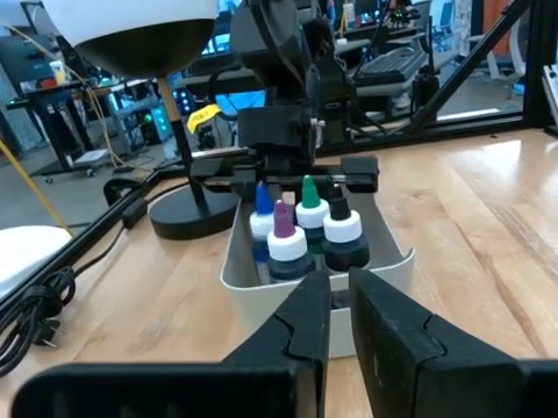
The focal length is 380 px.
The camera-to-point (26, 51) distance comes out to 3732 mm.
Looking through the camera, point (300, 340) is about 64 mm away.
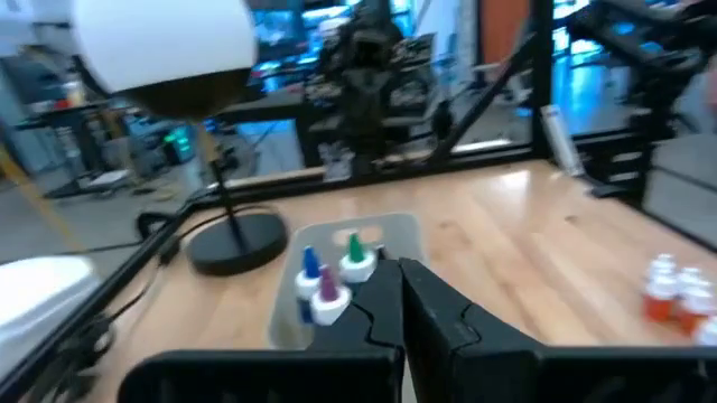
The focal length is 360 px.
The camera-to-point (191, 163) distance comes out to 3971 mm.
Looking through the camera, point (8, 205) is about 3609 mm away.
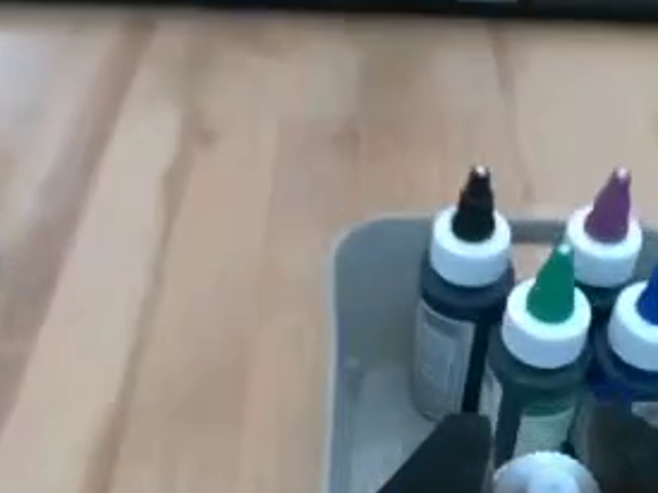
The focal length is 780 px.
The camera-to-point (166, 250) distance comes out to 405 mm.
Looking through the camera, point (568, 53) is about 540 mm away.
